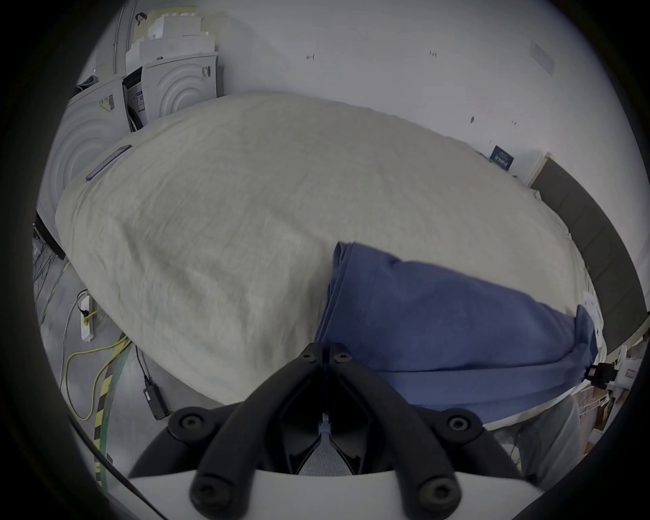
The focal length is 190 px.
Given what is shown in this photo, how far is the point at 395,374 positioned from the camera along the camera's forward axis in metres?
0.116

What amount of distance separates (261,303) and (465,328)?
6.89 inches

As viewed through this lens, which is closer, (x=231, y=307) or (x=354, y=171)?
(x=231, y=307)

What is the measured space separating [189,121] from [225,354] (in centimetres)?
65.9

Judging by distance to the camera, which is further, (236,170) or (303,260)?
(236,170)

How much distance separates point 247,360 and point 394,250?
0.506 feet

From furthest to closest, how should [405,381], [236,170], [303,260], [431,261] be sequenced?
1. [236,170]
2. [431,261]
3. [303,260]
4. [405,381]

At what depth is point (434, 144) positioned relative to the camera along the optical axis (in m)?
0.493

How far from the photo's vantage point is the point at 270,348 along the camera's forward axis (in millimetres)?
113

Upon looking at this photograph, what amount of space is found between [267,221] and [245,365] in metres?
0.126

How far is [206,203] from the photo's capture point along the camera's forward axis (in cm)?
18.0

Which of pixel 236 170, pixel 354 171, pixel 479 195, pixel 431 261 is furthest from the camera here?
pixel 479 195

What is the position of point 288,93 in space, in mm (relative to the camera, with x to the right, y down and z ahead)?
(-221, -990, 837)

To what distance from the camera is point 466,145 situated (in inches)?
30.76

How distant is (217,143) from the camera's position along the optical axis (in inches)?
10.78

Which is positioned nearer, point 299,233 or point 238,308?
point 238,308

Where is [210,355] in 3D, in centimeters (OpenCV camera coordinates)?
(-7.7, 6.3, 10.3)

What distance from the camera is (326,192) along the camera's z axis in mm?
213

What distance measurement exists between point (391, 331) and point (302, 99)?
0.964 m

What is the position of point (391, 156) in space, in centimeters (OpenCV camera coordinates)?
(12.5, -20.0, 31.9)

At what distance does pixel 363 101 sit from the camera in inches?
32.79

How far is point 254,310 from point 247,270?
0.033 m

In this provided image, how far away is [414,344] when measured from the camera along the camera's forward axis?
12.9 cm
